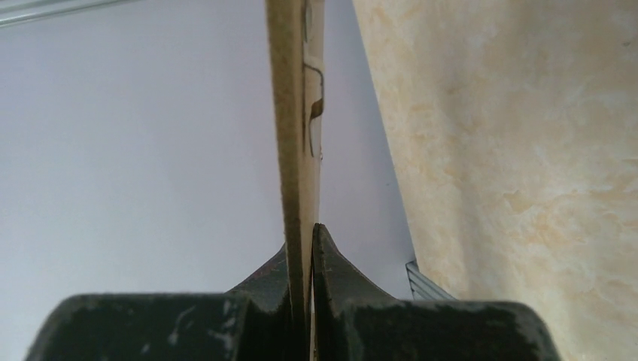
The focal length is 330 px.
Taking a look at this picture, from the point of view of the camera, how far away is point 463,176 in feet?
1.58

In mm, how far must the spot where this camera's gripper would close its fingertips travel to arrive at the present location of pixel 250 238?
595

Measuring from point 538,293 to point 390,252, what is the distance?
40.3 cm

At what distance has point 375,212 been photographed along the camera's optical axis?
0.77 m

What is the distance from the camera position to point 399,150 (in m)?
0.65

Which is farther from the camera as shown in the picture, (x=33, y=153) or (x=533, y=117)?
(x=33, y=153)

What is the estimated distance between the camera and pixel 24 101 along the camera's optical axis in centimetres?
58.3

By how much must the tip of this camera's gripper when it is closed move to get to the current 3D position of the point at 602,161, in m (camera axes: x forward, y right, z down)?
(0.135, 0.254, -0.039)

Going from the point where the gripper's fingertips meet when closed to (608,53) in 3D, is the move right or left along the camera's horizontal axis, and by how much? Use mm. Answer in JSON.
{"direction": "right", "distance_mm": 231}

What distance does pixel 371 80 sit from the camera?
2.350 ft

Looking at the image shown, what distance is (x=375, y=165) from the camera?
2.467 feet

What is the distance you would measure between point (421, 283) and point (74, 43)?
86.1 cm

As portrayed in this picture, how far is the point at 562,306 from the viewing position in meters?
0.38

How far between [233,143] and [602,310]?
2.041 feet

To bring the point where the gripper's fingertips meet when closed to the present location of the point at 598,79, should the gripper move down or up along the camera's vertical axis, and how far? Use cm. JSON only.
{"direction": "up", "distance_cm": 10.6}

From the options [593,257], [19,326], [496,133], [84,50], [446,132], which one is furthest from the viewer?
[19,326]

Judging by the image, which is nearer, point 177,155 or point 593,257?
point 593,257

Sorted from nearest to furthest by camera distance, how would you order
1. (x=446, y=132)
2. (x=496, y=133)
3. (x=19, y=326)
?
(x=496, y=133) < (x=446, y=132) < (x=19, y=326)

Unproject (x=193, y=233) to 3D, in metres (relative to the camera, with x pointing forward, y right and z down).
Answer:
(0.687, -0.266, 0.107)

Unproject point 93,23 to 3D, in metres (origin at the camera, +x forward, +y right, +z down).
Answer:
(0.589, -0.414, -0.292)

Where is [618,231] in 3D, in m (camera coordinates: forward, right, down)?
(0.289, 0.269, 0.044)

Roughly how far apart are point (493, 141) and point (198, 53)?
1.813 feet

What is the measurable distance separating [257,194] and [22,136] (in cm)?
44.2

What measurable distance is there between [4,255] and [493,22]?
88.9cm

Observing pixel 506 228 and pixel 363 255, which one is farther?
pixel 363 255

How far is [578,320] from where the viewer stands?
1.191ft

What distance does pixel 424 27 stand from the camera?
454 mm
